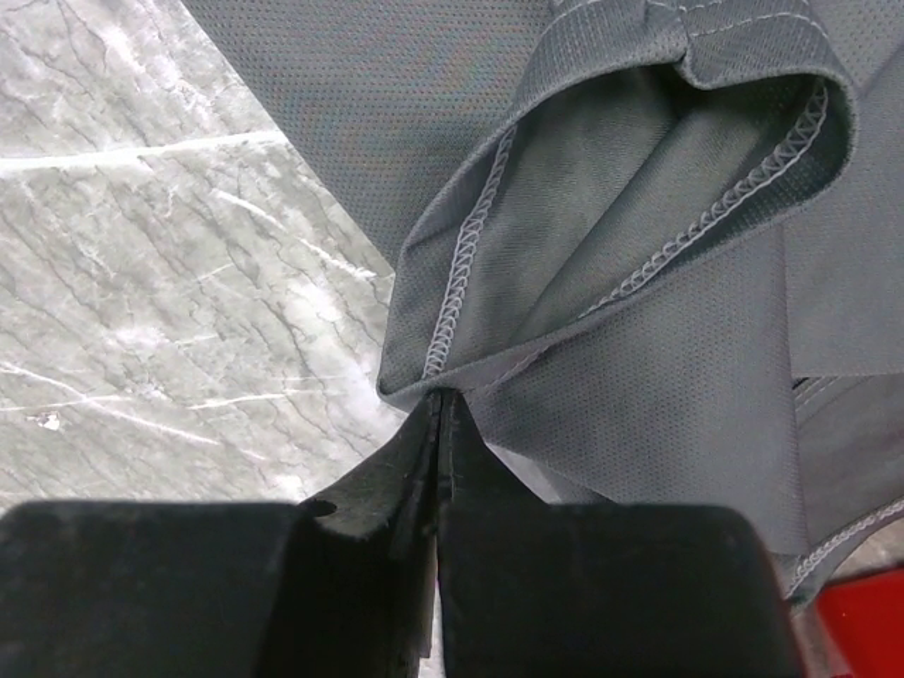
For the fingertips, which is closer: the stitched hem at pixel (795, 144) or the grey cloth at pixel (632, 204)?
A) the stitched hem
B) the grey cloth
B) the grey cloth
